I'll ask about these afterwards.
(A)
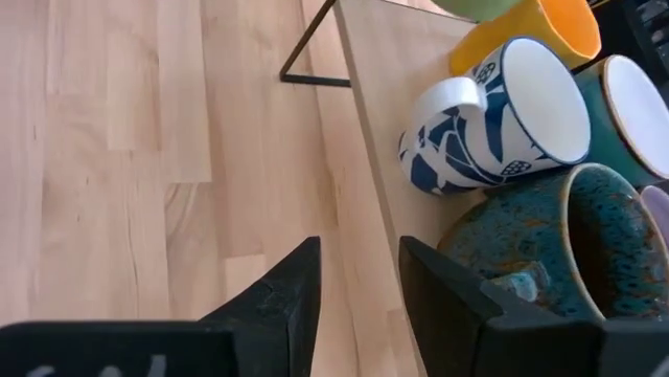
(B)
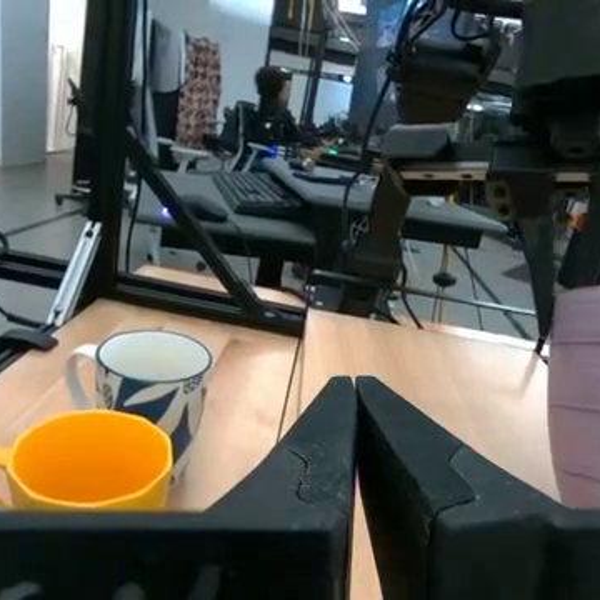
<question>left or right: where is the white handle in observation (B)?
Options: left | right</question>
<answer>left</answer>
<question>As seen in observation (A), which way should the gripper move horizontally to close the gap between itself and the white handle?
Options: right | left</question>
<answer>right</answer>
